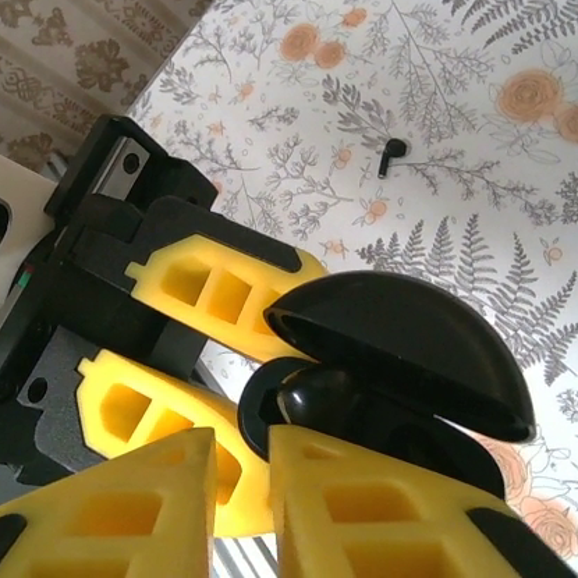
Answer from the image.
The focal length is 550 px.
### Gripper needs to face the lid at (x=419, y=344). What's the shift across and up/down?
Options: 2.8 centimeters to the left and 2.0 centimeters up | 2.8 centimeters to the right and 2.0 centimeters up
2.8 centimeters to the right and 2.0 centimeters up

